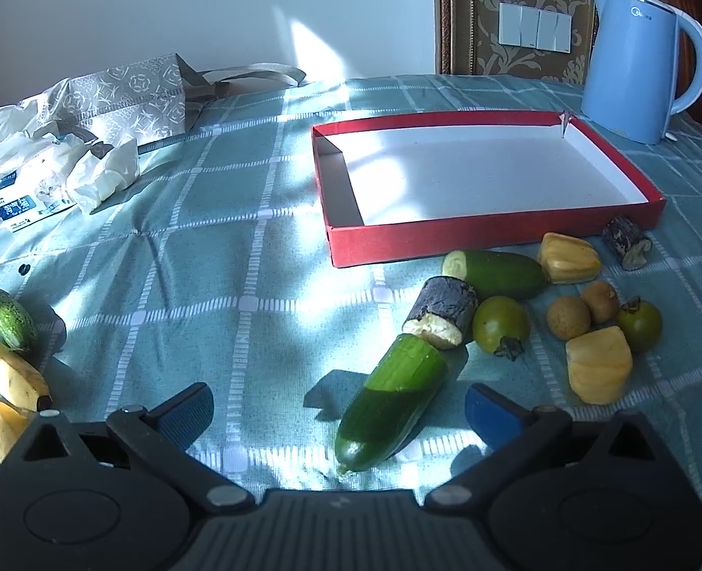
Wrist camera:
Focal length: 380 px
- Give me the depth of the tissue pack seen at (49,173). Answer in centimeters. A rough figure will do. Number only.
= 34
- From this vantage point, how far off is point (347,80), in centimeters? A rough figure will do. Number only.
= 57
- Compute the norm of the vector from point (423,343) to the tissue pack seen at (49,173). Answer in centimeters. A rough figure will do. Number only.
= 46
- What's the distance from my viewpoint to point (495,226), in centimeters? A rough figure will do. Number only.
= 25
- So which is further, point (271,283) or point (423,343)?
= point (271,283)
